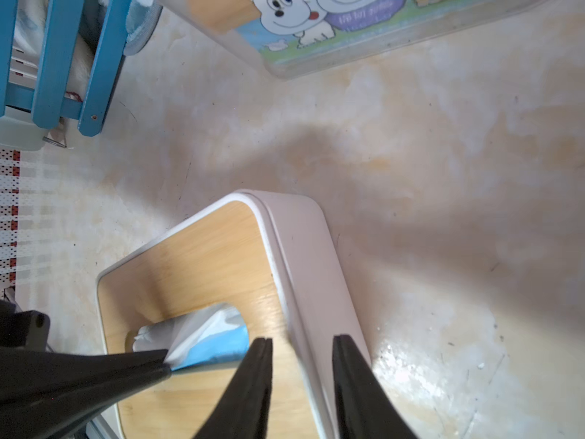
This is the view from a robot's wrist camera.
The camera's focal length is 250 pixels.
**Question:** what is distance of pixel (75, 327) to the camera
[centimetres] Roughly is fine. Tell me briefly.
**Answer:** Roughly 37 cm.

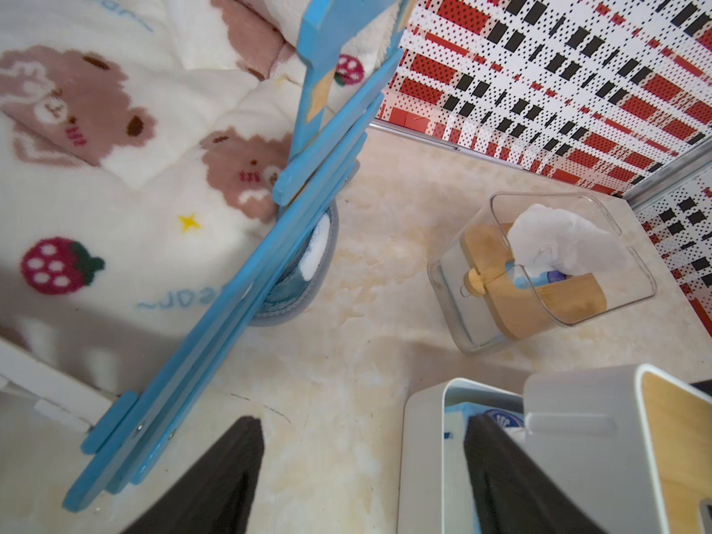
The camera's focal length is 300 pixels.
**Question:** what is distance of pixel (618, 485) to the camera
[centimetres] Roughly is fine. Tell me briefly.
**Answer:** Roughly 12 cm.

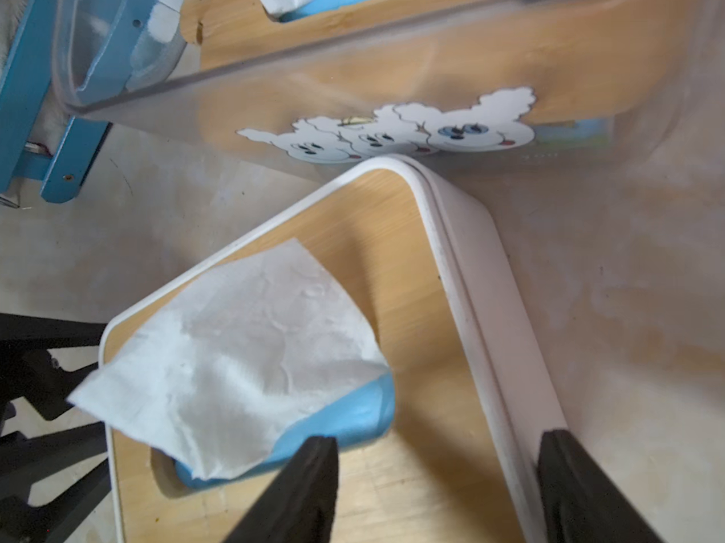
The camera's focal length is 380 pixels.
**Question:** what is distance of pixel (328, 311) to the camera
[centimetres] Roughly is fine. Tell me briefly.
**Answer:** Roughly 11 cm.

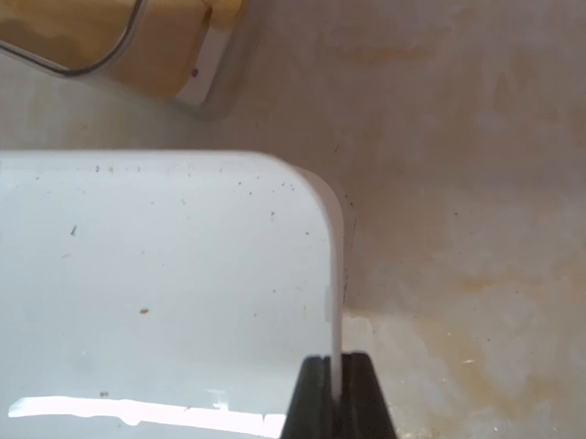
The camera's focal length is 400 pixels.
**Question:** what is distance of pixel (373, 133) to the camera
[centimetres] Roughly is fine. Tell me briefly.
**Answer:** Roughly 23 cm.

